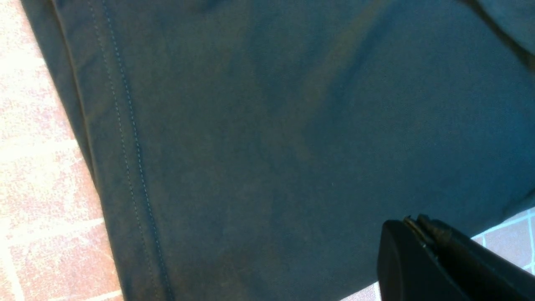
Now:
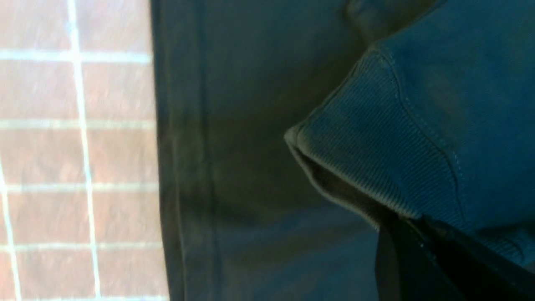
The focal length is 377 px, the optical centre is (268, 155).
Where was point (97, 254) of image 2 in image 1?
out of view
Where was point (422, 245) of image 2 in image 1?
on the gripper
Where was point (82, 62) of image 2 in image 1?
out of view
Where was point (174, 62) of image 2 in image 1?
out of view
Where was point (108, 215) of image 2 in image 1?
out of view
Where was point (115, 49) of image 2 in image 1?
out of view
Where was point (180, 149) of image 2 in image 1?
out of view
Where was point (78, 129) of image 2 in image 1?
out of view
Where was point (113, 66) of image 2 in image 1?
out of view
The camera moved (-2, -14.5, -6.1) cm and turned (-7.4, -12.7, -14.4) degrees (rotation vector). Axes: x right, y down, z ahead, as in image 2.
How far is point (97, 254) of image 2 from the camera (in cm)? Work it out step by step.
Match in image 1: out of view, so can't triangulate
Estimated depth ≈ 23.8 cm
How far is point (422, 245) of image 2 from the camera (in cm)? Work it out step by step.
Match in image 1: it moves with the camera, so can't triangulate
Estimated depth ≈ 10.0 cm
